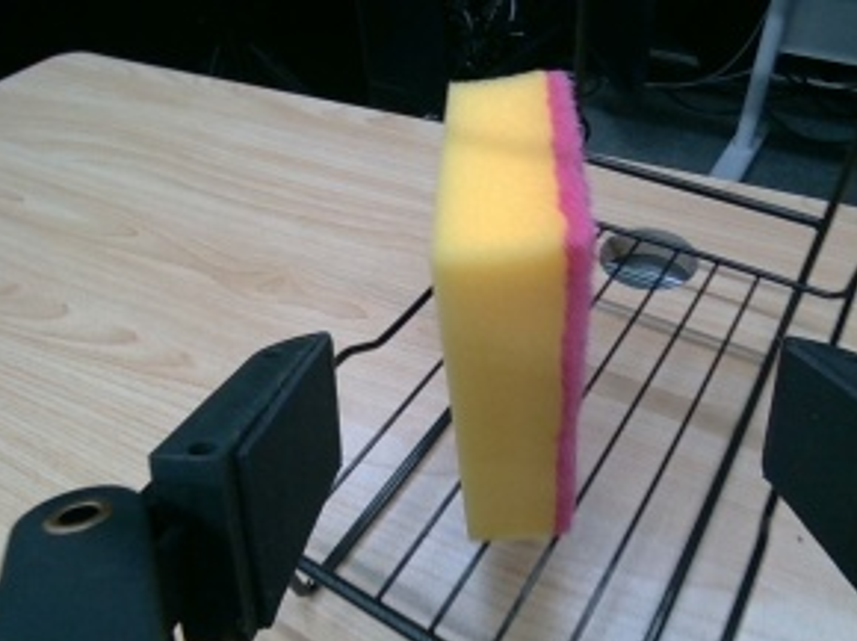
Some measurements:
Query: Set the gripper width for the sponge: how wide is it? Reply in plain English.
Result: Looks like 29 mm.
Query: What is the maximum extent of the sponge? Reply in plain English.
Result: around 123 mm
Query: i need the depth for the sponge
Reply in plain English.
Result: It's 115 mm away.
